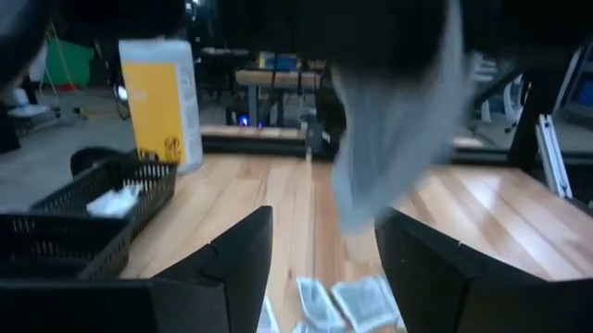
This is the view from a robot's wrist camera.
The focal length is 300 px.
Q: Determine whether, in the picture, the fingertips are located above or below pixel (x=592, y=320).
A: above
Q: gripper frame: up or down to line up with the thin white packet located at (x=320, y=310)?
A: down
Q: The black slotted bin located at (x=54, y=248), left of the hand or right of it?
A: left
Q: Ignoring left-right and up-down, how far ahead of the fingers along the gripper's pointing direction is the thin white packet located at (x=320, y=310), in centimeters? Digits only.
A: 11.2
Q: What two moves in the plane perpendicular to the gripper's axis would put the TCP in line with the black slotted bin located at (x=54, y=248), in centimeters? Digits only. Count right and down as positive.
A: (-27.1, 13.2)
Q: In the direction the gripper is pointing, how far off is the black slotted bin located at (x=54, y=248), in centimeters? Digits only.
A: 17.1
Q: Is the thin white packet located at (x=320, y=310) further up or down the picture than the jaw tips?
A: down
